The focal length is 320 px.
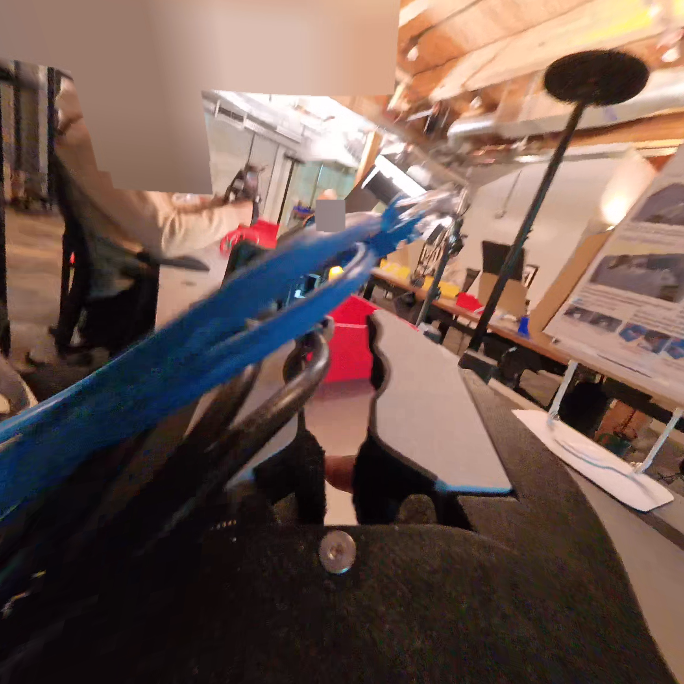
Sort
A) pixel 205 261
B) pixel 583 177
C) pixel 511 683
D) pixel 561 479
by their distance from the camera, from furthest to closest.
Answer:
pixel 583 177 → pixel 205 261 → pixel 561 479 → pixel 511 683

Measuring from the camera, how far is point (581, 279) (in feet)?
1.881

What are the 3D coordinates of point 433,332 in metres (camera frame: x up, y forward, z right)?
(0.027, 0.823, 0.233)

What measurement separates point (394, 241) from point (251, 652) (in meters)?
0.105

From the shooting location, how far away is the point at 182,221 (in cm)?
86.8

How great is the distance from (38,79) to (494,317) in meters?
2.194

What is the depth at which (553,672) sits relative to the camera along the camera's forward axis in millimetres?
41

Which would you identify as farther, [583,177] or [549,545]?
[583,177]

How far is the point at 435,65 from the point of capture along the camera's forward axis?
13.717 ft

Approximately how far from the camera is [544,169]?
4768 millimetres

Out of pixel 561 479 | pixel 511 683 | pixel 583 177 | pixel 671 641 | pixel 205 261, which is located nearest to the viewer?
pixel 511 683

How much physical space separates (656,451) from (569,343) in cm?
19.3

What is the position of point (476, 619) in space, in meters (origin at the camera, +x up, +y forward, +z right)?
(-0.038, 0.045, 0.018)

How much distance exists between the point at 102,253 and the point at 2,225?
356 millimetres

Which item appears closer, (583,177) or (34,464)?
(34,464)

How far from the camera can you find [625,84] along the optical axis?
133.6cm

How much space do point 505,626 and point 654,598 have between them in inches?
16.44

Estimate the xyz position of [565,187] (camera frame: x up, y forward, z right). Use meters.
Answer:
(2.189, 4.449, 3.127)

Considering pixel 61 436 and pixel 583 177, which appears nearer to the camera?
pixel 61 436

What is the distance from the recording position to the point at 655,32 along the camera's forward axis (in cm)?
234.3

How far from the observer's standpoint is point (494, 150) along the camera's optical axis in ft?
14.474

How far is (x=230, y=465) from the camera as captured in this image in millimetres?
67
